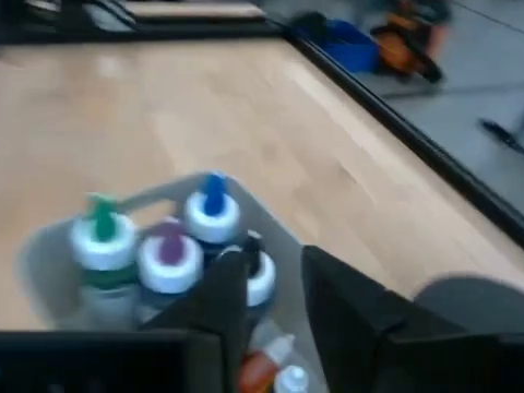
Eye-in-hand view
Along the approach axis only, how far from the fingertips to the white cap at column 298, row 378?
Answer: 7.4 cm.
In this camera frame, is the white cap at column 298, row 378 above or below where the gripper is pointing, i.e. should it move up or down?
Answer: Down.
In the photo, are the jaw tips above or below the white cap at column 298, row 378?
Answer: Above.
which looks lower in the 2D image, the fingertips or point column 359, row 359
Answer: Point column 359, row 359.
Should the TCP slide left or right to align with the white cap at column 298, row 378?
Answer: Right.
